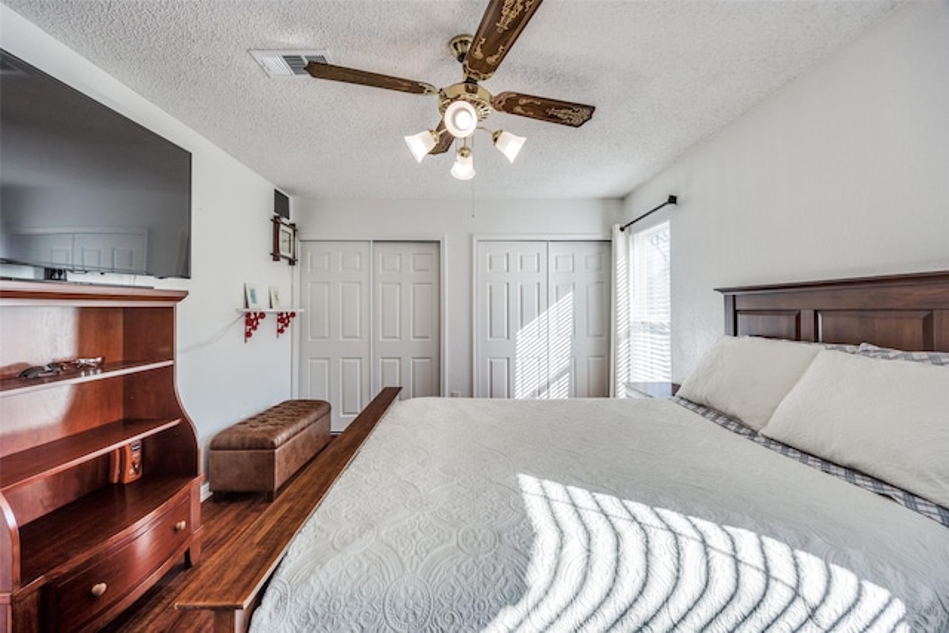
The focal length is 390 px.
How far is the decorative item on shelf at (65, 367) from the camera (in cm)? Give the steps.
Edges: (18, 374), (104, 360)
True size ~ 34.3 cm
Apparent size = sqrt((104 - 18)**2 + (374 - 360)**2) = 87 px
Distance from the camera = focal length * true size / apparent size = 390 * 34.3 / 87 = 153.8 cm
